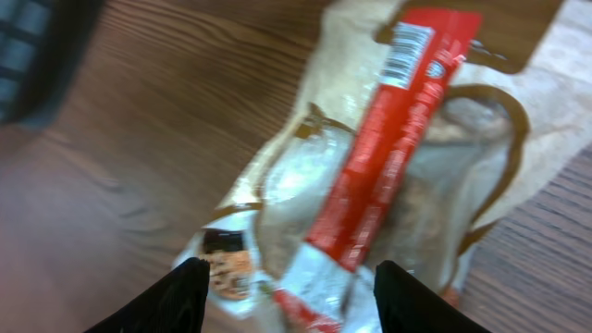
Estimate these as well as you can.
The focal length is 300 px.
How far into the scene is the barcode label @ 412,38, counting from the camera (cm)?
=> 14 cm.
